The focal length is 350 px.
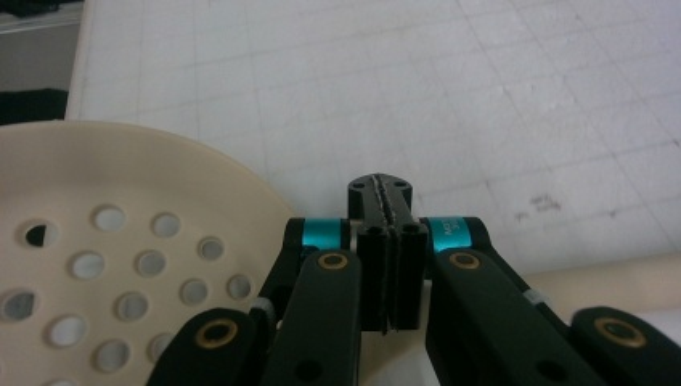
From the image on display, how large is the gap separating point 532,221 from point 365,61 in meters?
0.087

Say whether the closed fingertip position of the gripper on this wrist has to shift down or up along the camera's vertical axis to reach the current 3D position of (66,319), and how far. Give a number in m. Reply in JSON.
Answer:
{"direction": "down", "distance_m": 0.026}

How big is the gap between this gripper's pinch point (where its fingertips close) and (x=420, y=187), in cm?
2.2

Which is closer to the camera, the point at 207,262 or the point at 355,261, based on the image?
the point at 355,261

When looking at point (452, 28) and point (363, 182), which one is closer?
point (363, 182)

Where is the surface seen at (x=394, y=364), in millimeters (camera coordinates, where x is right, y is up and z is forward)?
(13, -41, 83)

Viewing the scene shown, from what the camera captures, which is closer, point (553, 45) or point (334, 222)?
point (334, 222)

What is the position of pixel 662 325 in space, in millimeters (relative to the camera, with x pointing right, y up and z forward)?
(79, -32, 85)

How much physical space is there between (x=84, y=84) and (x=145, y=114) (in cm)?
3.4

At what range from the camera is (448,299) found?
6.3 centimetres

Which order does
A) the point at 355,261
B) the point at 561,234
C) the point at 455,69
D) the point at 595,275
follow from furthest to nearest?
the point at 455,69
the point at 561,234
the point at 595,275
the point at 355,261

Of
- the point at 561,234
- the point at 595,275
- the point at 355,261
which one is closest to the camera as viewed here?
the point at 355,261

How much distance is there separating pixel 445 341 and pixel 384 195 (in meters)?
0.037

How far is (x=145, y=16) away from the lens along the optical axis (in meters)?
0.160

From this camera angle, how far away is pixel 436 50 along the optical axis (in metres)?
0.145

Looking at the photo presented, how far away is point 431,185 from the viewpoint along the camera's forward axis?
0.386 ft

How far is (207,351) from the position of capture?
5.2 cm

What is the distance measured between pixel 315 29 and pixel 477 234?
0.119 metres

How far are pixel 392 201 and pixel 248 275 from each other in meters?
0.045

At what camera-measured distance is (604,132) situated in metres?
0.125

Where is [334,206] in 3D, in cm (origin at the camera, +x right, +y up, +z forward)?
(-0.1, -0.4, 11.6)

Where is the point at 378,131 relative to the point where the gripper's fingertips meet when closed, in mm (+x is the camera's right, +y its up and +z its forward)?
(5, 31, 16)

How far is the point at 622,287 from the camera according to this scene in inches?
3.42

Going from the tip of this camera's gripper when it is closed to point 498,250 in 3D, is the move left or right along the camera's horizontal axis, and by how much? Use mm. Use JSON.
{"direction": "right", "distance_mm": 40}

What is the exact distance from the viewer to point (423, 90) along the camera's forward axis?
0.136 meters

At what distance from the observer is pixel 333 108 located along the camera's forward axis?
0.133m

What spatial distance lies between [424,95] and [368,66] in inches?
1.03
